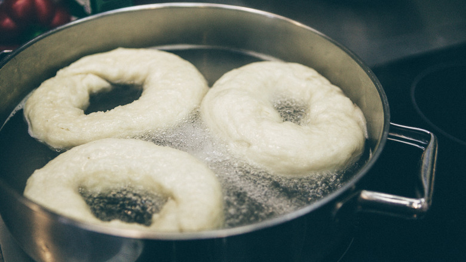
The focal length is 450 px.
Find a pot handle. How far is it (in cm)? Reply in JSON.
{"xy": [425, 177], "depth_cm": 24.8}
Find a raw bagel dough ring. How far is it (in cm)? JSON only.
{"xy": [135, 174], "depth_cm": 28.6}
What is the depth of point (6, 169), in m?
0.313
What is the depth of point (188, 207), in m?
0.259
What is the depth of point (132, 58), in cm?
37.9
